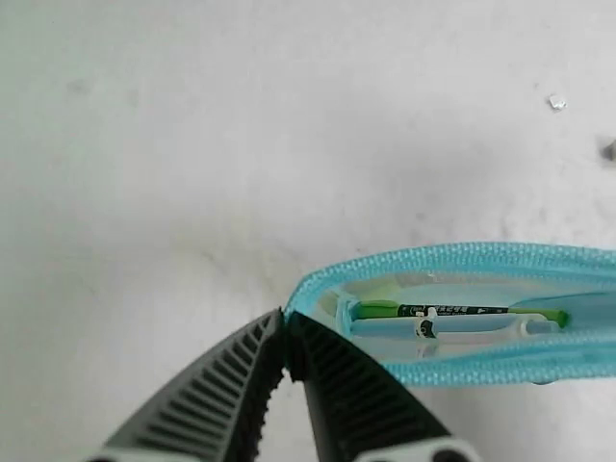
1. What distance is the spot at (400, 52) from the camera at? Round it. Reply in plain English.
The z-distance from the camera to the spot at (400, 52) is 31 cm.
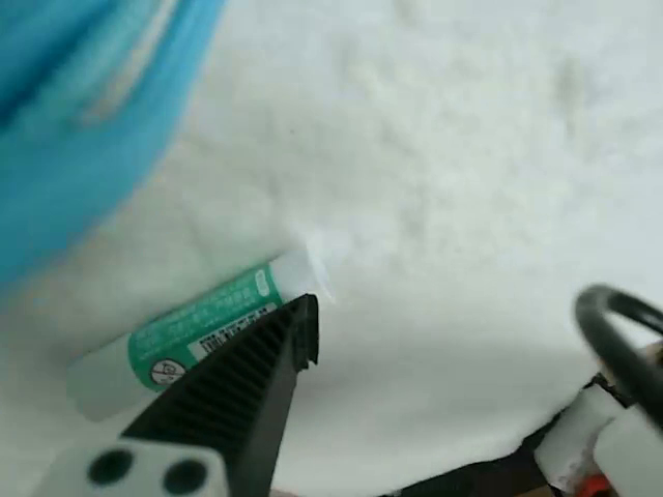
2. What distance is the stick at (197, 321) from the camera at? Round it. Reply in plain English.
The z-distance from the camera to the stick at (197, 321) is 14 cm.
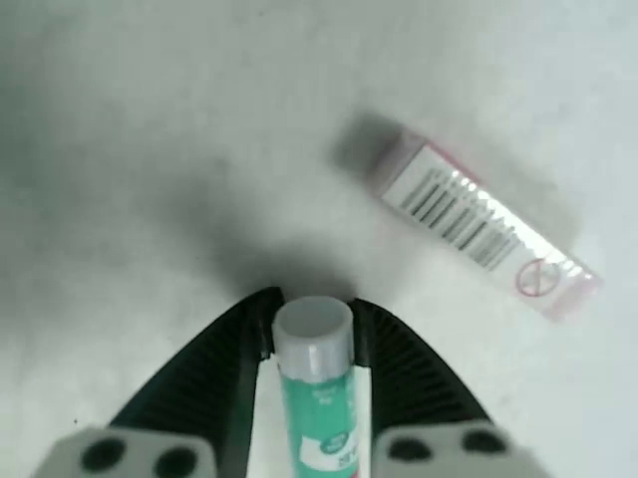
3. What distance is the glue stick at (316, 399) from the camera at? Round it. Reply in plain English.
The z-distance from the camera to the glue stick at (316, 399) is 11 cm.
